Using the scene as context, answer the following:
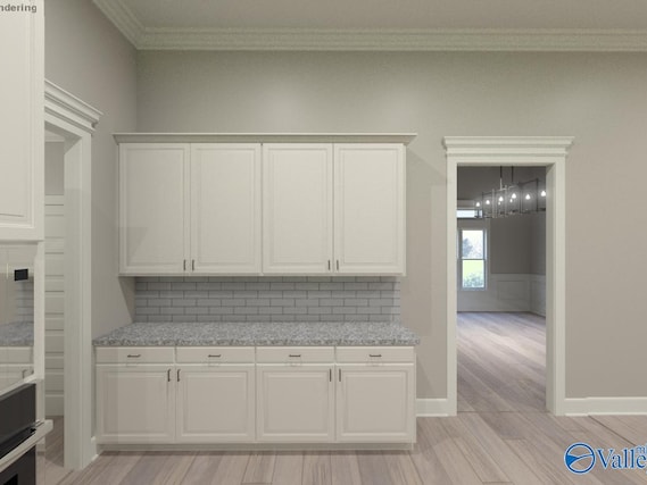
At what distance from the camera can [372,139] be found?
124 inches

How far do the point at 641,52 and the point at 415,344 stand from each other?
317cm

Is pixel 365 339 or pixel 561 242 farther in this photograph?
pixel 561 242

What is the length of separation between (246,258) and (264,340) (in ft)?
2.08

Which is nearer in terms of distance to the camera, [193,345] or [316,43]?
[193,345]

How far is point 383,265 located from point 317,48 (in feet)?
6.22

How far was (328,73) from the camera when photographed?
3528 mm

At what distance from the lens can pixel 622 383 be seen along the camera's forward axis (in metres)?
3.57

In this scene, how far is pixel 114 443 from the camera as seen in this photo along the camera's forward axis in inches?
113

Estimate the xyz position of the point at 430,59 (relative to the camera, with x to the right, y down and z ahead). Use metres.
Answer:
(0.90, -1.54, 3.55)

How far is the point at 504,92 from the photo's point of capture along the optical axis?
11.7ft

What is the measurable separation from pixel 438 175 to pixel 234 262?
1821 mm

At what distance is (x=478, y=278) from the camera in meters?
9.46

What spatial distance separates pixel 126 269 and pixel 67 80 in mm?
1330

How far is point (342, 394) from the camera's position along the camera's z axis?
2.88 metres

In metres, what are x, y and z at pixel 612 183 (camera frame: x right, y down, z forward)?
(2.43, -0.50, 3.57)

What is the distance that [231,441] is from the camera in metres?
2.87

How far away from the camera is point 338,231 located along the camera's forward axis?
3148 millimetres

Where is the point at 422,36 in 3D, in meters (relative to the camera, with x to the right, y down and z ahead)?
(0.82, -1.71, 3.49)

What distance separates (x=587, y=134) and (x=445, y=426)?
270cm

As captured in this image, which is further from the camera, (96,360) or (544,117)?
(544,117)
